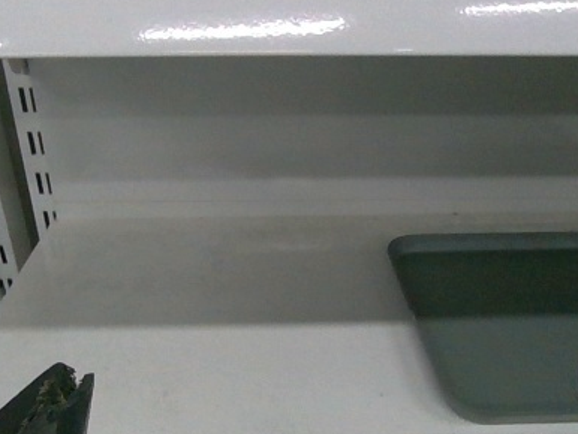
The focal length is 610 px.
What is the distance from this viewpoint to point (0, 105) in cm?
63.8

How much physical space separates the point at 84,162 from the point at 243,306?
0.258 meters

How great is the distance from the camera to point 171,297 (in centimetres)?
55.6

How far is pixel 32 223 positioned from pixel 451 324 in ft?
1.624

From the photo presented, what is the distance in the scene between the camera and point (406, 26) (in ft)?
0.851

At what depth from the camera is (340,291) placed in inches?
22.21

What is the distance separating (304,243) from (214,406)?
9.85 inches

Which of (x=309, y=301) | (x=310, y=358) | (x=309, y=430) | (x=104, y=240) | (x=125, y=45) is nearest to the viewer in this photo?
(x=125, y=45)

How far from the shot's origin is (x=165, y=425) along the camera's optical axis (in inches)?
16.19

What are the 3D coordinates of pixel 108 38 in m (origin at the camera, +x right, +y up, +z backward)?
(-0.076, 0.076, -0.256)

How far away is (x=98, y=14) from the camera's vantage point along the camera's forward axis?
0.252 meters

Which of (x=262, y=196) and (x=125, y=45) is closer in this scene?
(x=125, y=45)

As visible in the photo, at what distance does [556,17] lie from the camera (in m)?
0.261

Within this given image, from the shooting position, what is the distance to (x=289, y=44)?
0.850 feet

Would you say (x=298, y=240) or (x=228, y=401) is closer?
(x=228, y=401)

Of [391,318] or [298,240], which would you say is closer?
[391,318]

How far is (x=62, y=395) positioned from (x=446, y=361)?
420 mm

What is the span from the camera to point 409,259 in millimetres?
604

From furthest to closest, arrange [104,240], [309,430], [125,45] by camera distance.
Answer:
1. [104,240]
2. [309,430]
3. [125,45]

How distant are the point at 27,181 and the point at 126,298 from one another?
0.237 meters

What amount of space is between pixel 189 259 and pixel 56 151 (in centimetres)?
19.3

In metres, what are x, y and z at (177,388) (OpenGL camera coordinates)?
(-0.084, -0.129, -0.446)

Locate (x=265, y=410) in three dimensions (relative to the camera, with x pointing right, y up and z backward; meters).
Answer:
(-0.017, -0.139, -0.425)
